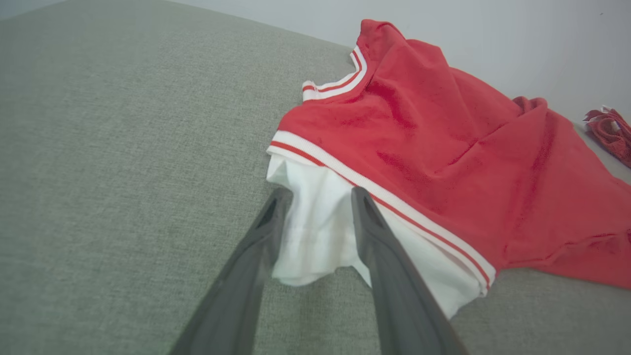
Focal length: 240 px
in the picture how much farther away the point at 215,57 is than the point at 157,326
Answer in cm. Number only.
13
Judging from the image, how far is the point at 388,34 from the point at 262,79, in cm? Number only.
16
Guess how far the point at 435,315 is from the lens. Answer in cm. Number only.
6
